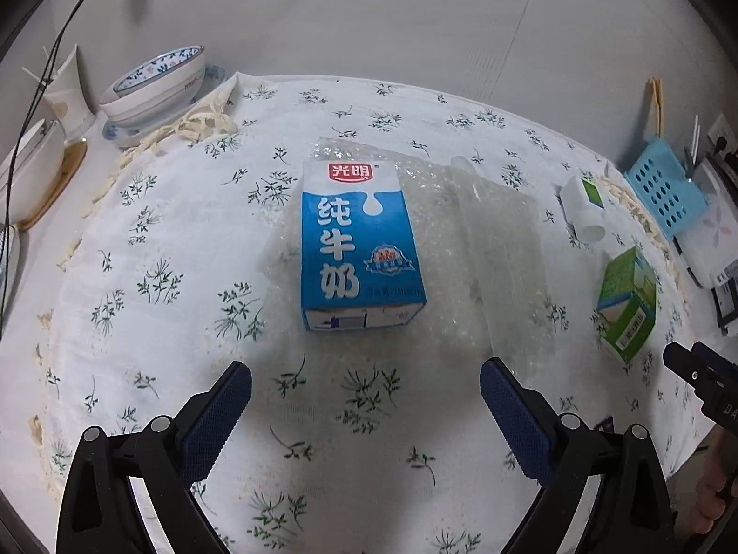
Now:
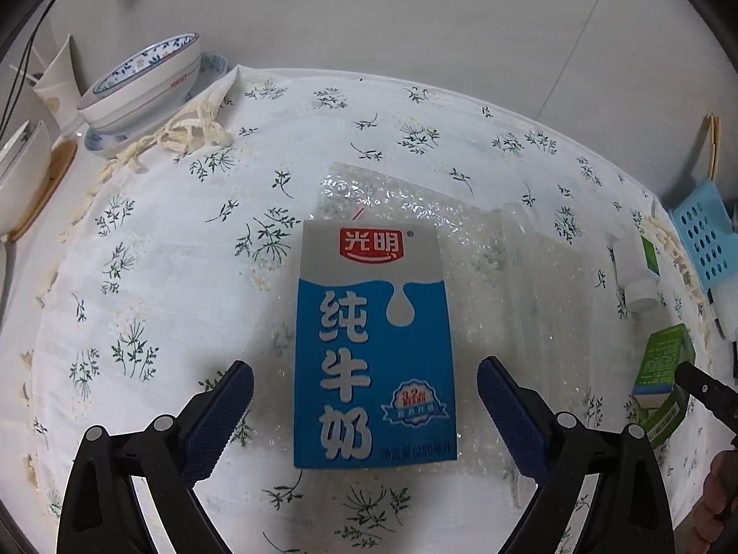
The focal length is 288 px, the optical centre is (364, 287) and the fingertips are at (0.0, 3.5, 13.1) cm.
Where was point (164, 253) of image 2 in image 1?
[187, 208]
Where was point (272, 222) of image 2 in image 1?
[275, 181]
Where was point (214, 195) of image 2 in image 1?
[227, 166]
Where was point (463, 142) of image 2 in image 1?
[422, 122]
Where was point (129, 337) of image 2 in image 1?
[155, 272]
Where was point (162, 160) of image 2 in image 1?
[178, 146]
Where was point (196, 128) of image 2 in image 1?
[208, 120]
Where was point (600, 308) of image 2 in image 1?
[550, 237]
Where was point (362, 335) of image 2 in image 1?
[347, 221]
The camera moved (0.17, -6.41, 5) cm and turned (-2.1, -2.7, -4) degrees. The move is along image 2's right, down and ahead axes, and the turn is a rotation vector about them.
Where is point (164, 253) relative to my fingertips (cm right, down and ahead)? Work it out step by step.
In image 1: (187, 208)
Lens distortion: too large to triangulate
Depth: about 16.9 cm
Right of the camera: about -14.4 cm
Down from the camera: about -2.4 cm
Offset = (right, down, depth) - fingertips = (-14.4, -2.4, 16.9) - (0.0, 3.5, 13.1) = (-14.4, -5.9, 3.8) cm
Would the fingertips close on that exact spot? no
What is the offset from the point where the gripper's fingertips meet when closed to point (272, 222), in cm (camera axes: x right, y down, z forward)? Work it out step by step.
In image 1: (275, 181)
Lens distortion: too large to triangulate
Depth: about 18.5 cm
Right of the camera: about -6.3 cm
Down from the camera: about -4.4 cm
Offset = (right, down, depth) - fingertips = (-6.3, -4.4, 18.5) - (0.0, 3.5, 13.1) = (-6.3, -7.9, 5.4) cm
Would the fingertips close on that exact spot? no
